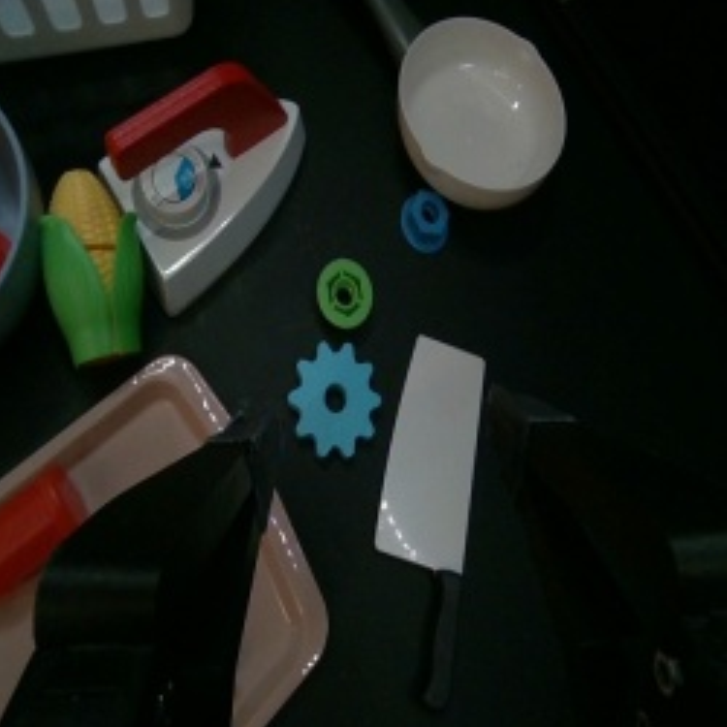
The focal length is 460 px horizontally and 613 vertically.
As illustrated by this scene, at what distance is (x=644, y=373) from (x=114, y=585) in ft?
1.10

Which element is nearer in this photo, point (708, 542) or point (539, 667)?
point (708, 542)

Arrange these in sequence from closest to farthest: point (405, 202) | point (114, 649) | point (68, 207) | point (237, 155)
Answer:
point (114, 649) < point (68, 207) < point (237, 155) < point (405, 202)

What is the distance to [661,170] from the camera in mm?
359

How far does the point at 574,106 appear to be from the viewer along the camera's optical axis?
1.215 ft

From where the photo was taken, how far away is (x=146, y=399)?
24.3 cm

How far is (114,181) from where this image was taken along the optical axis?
24.7 cm

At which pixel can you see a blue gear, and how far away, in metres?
(335, 402), 0.267 metres

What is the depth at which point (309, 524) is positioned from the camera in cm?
24.8

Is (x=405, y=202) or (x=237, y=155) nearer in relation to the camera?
(x=237, y=155)

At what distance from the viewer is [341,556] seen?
24.6 cm

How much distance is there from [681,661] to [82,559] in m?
0.10

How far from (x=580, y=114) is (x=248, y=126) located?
0.27 meters

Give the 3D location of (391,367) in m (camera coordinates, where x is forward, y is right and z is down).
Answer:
(0.280, 0.017, 0.002)

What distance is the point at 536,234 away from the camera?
0.33 meters

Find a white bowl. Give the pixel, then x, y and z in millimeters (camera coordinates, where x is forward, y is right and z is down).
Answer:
(481, 114), at (331, 86, -135)

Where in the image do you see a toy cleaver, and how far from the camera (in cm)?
[440, 501], 26.3 cm

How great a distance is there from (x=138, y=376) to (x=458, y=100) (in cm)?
25.7

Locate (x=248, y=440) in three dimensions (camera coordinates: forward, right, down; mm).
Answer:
(115, -29, 15)

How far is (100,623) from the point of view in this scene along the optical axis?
0.07 meters
